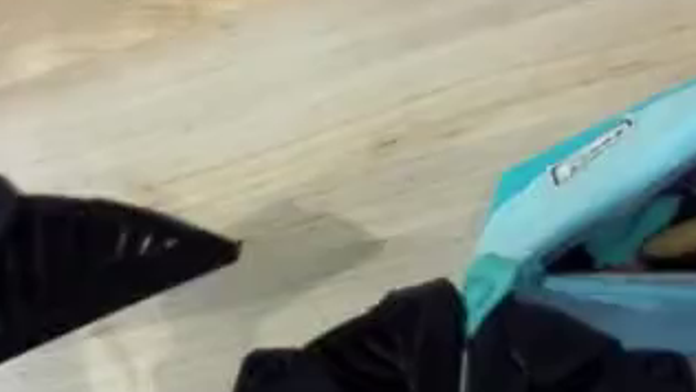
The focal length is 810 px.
The distance between the lens and the point at column 73, row 243 is 23.2 cm.
The distance between the lens and the point at column 93, row 302 is 23.2 cm.
The distance between the lens and the point at column 106, row 120 is 41.5 cm.
The distance between the lens and the point at column 31, row 377 is 41.0 cm.
The distance between the lens and the point at column 514, row 245 is 21.7 cm.
The distance between the lens and the point at column 692, row 60 is 29.9 cm.
